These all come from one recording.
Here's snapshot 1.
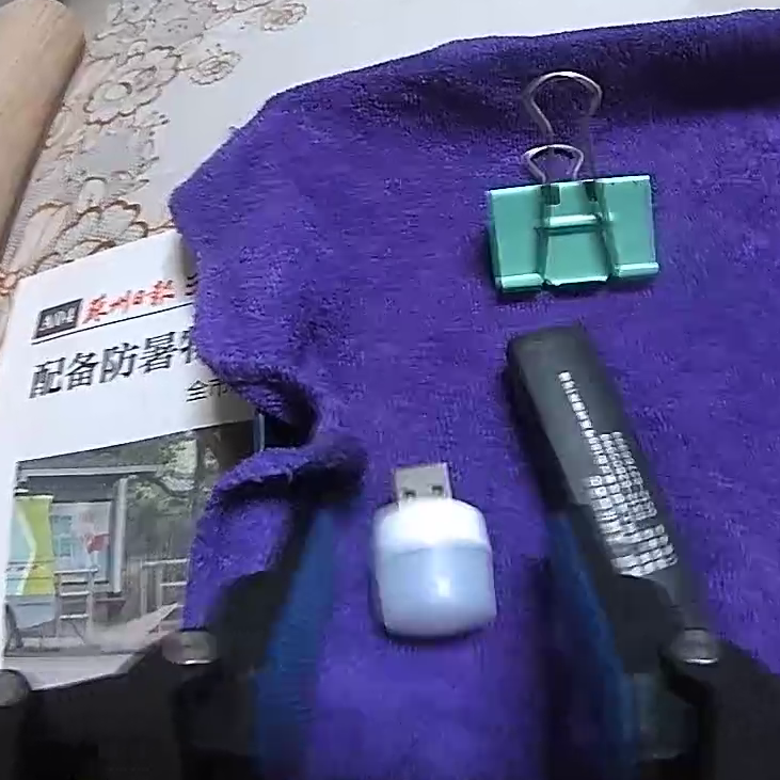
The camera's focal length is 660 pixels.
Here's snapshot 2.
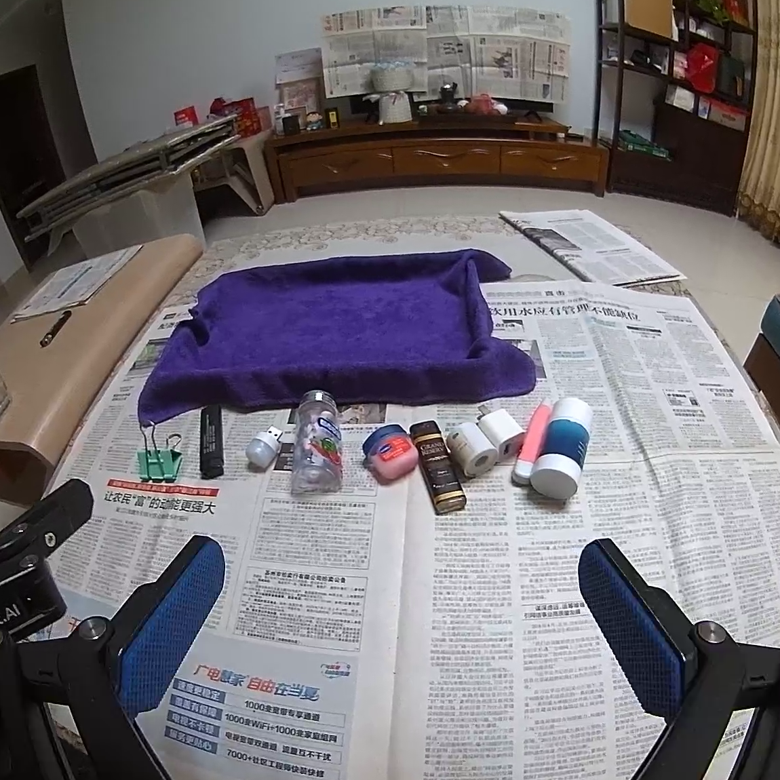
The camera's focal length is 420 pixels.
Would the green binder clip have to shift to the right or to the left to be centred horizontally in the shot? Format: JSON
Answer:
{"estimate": "right"}
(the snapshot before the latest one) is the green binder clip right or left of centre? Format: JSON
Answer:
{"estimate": "right"}
